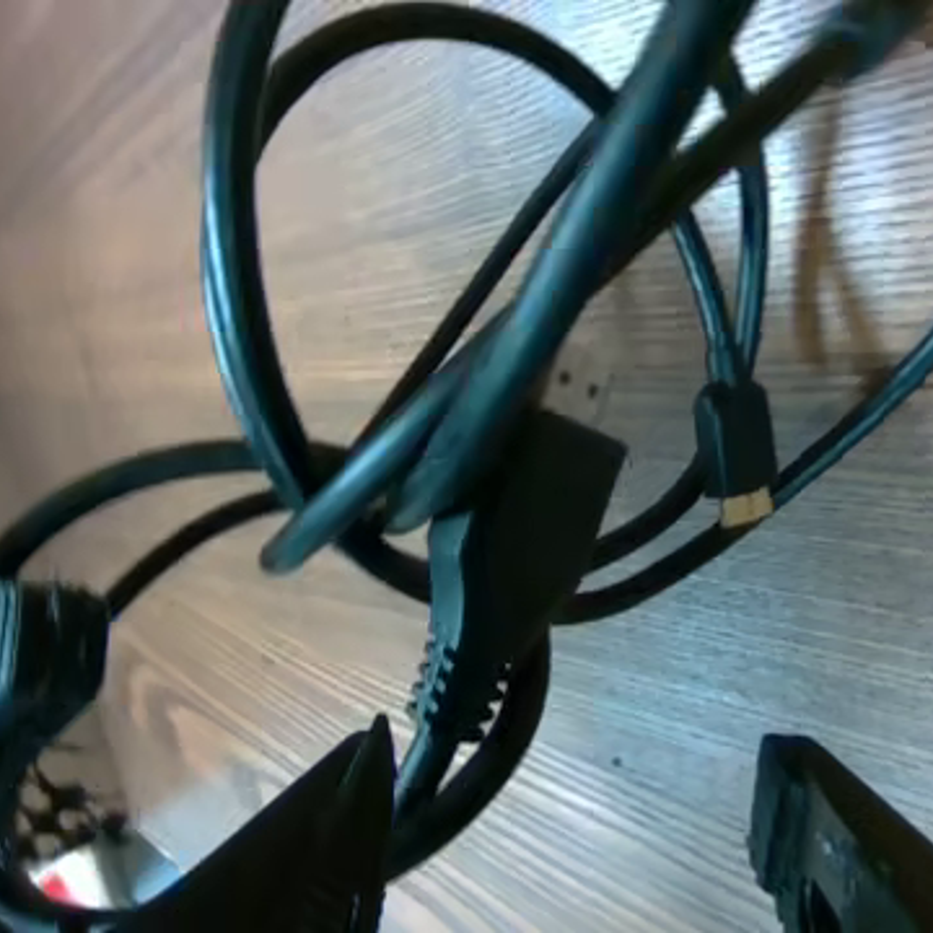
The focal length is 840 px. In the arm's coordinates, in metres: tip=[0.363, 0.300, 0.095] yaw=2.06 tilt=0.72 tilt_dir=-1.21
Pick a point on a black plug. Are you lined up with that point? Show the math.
Black plug: at (511, 558)
Going straight down, the gripper lands at: (929, 505)
Gap right in the image ≈ -0.013 m
Gap up in the image ≈ 0.022 m, after correcting for the viewing angle (in raw pixels, the point is below the landing spot)
Image right, in the arm's axes = (cos(yaw), sin(yaw)) = (cos(2.06), sin(2.06)) = (-0.470, 0.883)
Image up, in the arm's axes = (-sin(yaw), cos(yaw)) = (-0.883, -0.470)
Move = gap right * image right + gap up * image up = -0.013 * (-0.470, 0.883) + 0.022 * (-0.883, -0.470) = (-0.013, -0.022) m
Target = tip + move = (0.363, 0.300) + (-0.013, -0.022) = (0.350, 0.278) m
Distance to move = sqrt((-0.013)^2 + (-0.022)^2) = 0.026 m
Lined up (within 0.02 m)? 0.026 >= 0.02, so no
